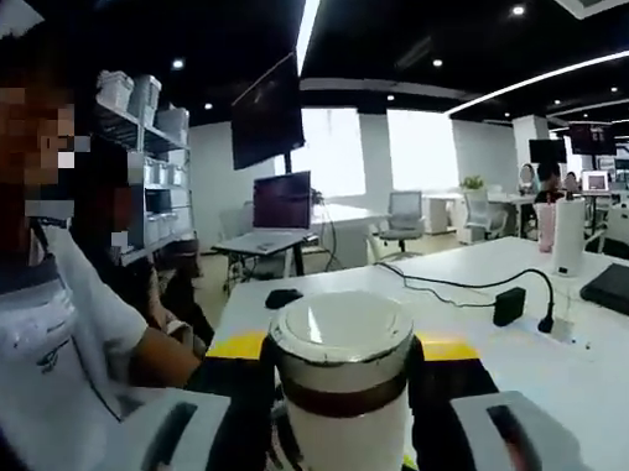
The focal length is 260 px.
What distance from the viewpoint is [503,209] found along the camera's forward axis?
281.4 cm

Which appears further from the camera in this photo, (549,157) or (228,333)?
(549,157)

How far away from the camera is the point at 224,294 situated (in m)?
2.852

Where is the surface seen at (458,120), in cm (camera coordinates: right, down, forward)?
(326.4, -261.6, 489.1)

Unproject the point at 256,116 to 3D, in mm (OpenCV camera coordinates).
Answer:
(-249, -491, 997)

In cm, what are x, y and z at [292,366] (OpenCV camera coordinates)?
(-0.9, 4.9, 8.8)

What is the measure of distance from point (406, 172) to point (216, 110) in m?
3.994

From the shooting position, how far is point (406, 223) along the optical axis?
319.0 cm

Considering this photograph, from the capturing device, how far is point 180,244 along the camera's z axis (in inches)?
120.91

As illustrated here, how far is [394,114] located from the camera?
4.825 metres

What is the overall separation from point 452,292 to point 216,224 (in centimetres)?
460.1

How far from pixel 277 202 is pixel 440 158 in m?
5.100

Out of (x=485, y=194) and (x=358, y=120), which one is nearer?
(x=485, y=194)

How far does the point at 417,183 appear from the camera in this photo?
16.437 ft

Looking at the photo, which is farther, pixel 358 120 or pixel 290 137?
pixel 358 120

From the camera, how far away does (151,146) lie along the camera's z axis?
2564 millimetres

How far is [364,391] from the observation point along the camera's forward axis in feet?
0.270

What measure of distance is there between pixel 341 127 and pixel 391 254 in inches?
107.76

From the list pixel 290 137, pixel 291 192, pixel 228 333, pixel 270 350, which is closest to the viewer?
pixel 270 350

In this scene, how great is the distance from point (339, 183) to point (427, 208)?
1676 millimetres

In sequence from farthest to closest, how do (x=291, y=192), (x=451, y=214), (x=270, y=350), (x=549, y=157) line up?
(x=451, y=214) > (x=549, y=157) > (x=291, y=192) > (x=270, y=350)

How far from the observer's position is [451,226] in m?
4.329

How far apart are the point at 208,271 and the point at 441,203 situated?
4.115m
